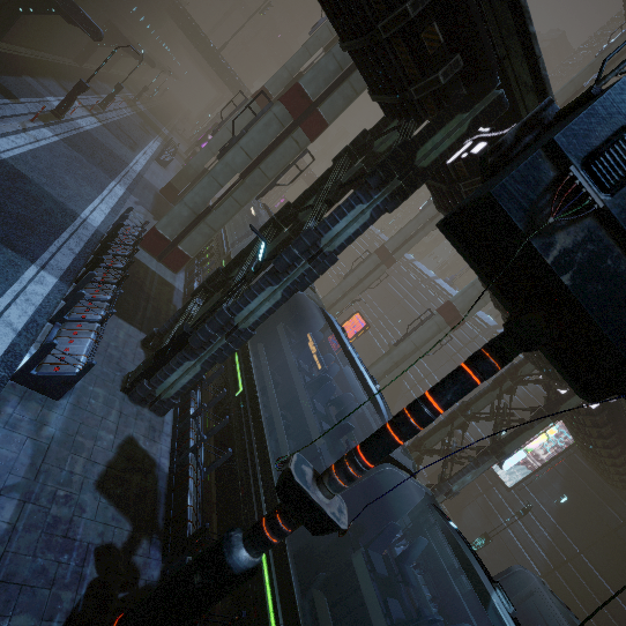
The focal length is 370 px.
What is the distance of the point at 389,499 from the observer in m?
8.32

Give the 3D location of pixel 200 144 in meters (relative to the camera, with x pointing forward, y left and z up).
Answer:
(41.02, 12.16, 18.23)

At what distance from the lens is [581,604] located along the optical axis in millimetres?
20844

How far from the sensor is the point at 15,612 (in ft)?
17.7

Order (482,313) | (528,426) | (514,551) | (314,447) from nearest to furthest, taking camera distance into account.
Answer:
(314,447)
(528,426)
(514,551)
(482,313)

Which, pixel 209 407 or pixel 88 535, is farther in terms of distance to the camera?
pixel 209 407

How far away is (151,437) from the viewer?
32.2ft

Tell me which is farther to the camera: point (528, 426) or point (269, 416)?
point (528, 426)

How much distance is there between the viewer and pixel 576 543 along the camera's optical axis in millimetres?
22625

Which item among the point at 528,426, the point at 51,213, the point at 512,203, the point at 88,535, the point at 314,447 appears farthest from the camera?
the point at 528,426

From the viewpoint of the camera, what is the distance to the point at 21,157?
48.7 feet

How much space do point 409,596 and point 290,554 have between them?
9998 millimetres

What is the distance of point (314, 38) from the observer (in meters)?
24.1

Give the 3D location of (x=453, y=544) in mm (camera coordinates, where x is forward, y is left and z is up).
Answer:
(6583, -2573, -4236)

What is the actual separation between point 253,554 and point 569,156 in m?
4.78

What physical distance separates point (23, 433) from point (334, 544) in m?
7.01

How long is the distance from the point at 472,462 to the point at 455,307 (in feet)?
35.0

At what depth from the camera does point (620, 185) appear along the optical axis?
280 cm

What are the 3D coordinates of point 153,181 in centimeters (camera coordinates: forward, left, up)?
(2747, 1156, 949)

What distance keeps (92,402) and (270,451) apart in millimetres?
4506

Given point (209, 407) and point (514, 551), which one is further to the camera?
point (514, 551)

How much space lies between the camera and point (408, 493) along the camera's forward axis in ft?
27.6

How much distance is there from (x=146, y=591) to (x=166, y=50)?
95.7 metres
